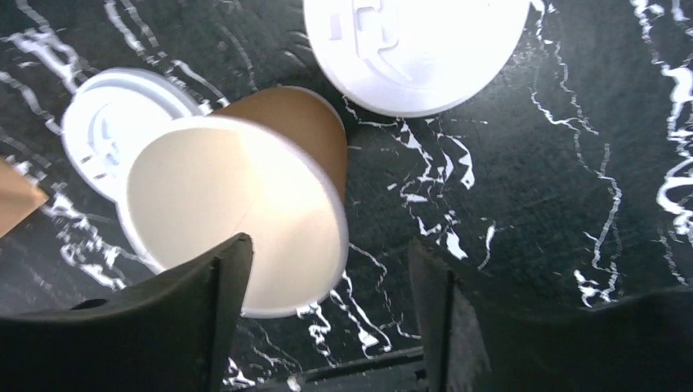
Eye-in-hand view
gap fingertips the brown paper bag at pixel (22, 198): 10 inches.
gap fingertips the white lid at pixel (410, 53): 3 inches.
